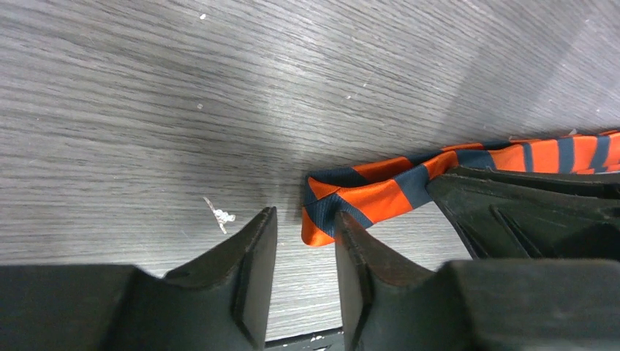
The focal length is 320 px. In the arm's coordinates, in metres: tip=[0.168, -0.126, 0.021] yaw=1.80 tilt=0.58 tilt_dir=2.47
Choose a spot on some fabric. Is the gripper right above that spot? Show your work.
Fabric: pixel (375, 190)
Going straight down, the gripper lands at: (304, 215)
Offset right in the image ≈ 0.039 m
Offset up in the image ≈ 0.004 m
Image right, in the arm's axes = (cos(yaw), sin(yaw)) = (cos(1.80), sin(1.80)) = (-0.227, 0.974)
Image up, in the arm's axes = (-sin(yaw), cos(yaw)) = (-0.974, -0.227)
Move = offset right * image right + offset up * image up = 0.039 * (-0.227, 0.974) + 0.004 * (-0.974, -0.227) = (-0.013, 0.037) m
Goal = tip + move = (0.168, -0.126) + (-0.013, 0.037) = (0.155, -0.089) m
Length of the move = sqrt((-0.013)^2 + 0.037^2) = 0.039 m
Lined up (within 0.02 m)? 0.039 >= 0.02, so no
